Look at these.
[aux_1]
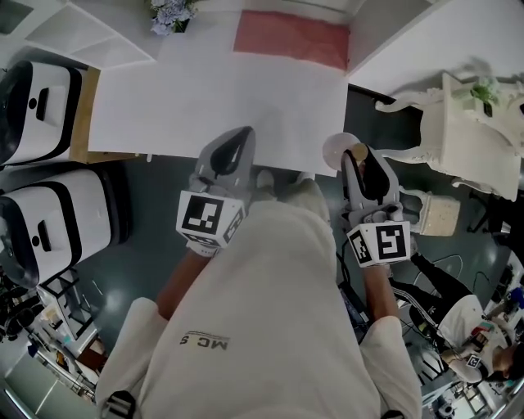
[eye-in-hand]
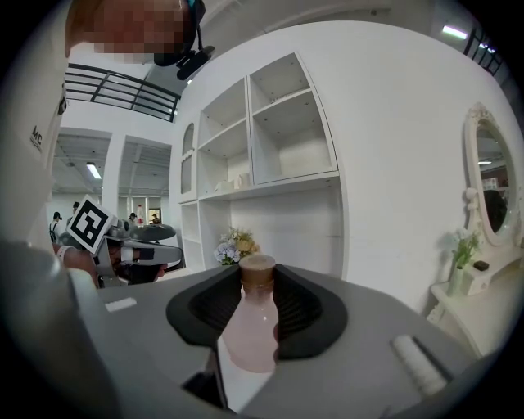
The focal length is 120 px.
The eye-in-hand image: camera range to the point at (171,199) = 157.1 cm
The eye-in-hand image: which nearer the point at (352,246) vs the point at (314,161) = the point at (352,246)
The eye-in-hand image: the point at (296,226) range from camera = 61.7 cm
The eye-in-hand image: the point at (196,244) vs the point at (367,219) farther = the point at (196,244)
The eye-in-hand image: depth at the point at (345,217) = 29.8 cm
